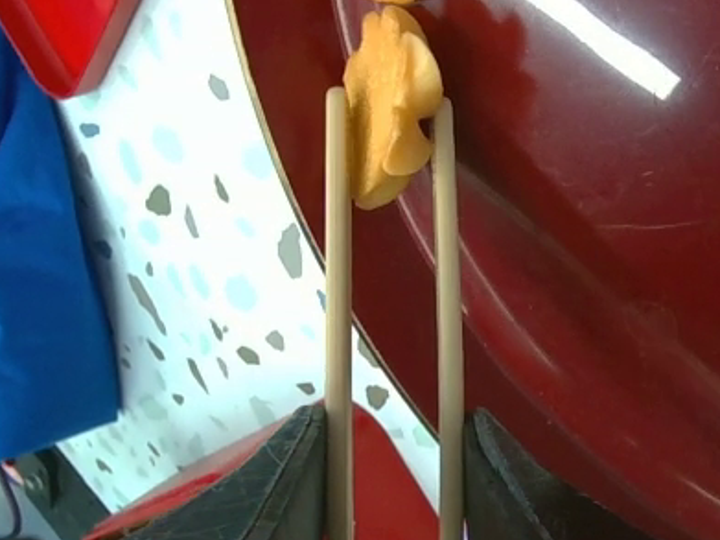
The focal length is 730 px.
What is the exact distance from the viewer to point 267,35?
17.7 centimetres

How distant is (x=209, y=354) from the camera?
1.001ft

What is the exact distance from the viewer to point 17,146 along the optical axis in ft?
0.994

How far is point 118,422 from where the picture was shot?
1.347 ft

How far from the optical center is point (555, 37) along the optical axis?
14.6 cm

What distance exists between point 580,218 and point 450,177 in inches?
1.22

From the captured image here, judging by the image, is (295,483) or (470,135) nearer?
(295,483)

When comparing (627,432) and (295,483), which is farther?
(627,432)

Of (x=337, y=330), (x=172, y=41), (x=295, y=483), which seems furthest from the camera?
(x=172, y=41)

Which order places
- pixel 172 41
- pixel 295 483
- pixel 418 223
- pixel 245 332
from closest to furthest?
pixel 295 483 → pixel 418 223 → pixel 172 41 → pixel 245 332

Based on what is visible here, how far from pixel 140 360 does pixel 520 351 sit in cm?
22.9

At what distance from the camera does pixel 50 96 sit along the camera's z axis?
31.3cm

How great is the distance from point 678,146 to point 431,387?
0.271ft

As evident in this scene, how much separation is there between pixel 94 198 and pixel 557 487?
27.2 cm

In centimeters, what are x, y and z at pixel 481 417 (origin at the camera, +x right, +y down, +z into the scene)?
(2.3, 2.8, 13.3)

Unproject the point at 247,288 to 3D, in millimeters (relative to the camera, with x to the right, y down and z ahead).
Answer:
(-40, 7, 266)

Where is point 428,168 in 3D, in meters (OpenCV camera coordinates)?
(0.017, -0.025, 0.180)

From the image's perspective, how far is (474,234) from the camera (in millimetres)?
179

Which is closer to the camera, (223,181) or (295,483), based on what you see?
(295,483)

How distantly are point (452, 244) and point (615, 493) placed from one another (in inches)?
3.12

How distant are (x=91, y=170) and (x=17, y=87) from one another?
0.135 ft

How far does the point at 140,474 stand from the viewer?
421mm

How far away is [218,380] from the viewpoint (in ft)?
1.013
